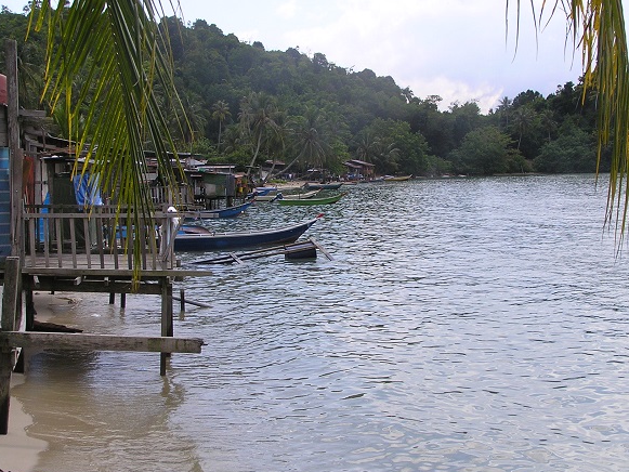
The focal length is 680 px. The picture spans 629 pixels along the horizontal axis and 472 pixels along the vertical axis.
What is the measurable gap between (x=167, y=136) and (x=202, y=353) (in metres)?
9.72

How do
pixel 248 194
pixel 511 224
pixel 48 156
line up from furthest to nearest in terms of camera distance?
pixel 248 194 > pixel 511 224 > pixel 48 156

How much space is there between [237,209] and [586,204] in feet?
87.8

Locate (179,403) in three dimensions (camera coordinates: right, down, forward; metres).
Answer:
(-1.80, 2.23, 9.06)

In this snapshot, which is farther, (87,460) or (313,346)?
(313,346)

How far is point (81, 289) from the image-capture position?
9.90 metres

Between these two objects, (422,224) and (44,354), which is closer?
(44,354)

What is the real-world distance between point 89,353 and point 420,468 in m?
6.26

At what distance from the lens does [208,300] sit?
55.0 ft

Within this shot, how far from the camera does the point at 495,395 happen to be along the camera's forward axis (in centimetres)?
987

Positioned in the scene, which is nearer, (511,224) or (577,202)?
(511,224)

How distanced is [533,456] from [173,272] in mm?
5096

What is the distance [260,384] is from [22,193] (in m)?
4.32

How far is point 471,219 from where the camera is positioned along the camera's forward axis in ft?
138

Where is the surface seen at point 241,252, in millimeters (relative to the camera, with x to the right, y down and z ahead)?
(-2559, 594, 23999)

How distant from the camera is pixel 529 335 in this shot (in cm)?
1337

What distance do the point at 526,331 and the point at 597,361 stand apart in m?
2.09

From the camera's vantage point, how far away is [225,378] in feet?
34.1

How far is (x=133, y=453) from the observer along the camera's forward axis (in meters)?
7.34

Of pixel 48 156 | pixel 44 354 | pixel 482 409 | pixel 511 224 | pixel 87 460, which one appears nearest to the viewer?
pixel 87 460

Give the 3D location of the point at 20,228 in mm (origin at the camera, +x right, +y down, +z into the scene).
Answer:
(-3878, -92, 8982)

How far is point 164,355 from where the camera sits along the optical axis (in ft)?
33.6

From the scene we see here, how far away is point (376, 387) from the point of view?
1017 centimetres
